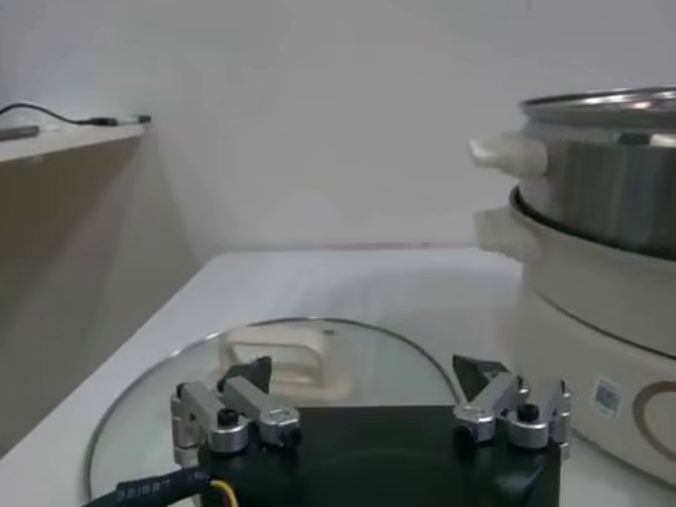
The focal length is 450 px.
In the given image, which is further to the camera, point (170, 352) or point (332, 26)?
point (332, 26)

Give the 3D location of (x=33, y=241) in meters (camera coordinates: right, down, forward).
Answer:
(-0.524, -0.020, 0.775)

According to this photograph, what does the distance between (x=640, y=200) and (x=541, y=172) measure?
0.230 feet

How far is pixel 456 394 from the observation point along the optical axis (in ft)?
1.181

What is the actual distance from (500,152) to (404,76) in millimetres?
364

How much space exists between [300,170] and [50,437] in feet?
1.508

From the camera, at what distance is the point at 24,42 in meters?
0.668

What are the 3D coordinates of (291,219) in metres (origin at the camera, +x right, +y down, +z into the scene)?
(-0.073, -0.053, 0.711)

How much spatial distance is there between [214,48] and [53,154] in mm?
317

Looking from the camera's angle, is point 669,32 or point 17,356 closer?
point 669,32

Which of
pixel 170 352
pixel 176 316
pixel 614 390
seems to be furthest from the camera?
pixel 176 316

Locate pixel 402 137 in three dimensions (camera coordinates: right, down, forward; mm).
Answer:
(92, -166, 648)

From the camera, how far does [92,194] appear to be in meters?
0.734

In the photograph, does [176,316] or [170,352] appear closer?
[170,352]

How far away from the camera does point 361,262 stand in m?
0.655

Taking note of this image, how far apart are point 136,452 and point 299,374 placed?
0.130m

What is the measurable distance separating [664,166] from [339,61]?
0.489m

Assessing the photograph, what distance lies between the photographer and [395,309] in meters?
0.514

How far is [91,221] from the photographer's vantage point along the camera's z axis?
0.750 m

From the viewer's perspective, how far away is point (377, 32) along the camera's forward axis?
0.605m

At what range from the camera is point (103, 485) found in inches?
11.82

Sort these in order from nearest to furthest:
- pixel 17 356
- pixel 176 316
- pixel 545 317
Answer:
1. pixel 545 317
2. pixel 176 316
3. pixel 17 356

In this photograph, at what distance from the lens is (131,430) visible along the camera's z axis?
1.146 feet
